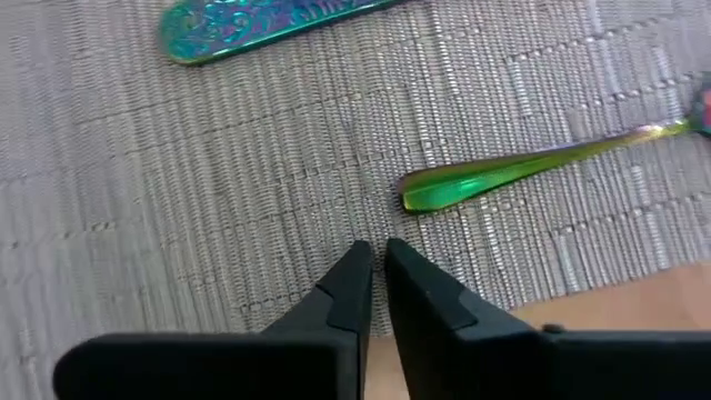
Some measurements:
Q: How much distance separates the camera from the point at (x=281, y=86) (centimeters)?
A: 11.3 cm
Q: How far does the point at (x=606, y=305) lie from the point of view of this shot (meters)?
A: 0.112 m
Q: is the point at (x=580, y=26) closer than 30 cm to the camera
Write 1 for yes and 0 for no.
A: 1
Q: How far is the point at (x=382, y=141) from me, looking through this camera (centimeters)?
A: 11.3 cm
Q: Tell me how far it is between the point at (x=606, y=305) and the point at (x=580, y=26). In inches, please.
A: 3.5 in
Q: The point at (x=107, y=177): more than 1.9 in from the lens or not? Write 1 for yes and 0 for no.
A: 1
